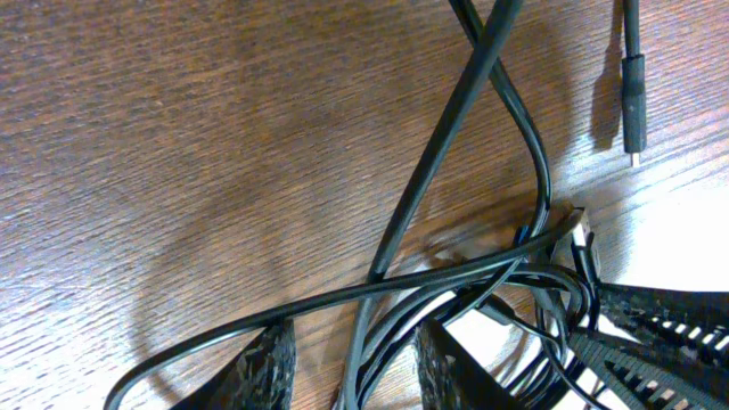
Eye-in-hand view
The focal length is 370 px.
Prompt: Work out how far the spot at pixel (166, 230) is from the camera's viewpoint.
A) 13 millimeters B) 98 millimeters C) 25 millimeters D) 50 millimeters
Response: B

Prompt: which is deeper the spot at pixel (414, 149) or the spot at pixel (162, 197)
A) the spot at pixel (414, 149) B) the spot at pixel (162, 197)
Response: A

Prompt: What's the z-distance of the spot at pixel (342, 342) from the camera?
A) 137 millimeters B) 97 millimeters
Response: A

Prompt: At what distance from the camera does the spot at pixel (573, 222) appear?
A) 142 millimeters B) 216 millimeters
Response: A

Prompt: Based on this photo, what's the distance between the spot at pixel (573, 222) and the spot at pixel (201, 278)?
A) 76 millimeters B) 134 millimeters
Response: B

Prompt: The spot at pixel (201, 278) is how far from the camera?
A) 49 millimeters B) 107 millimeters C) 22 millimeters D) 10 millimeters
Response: B

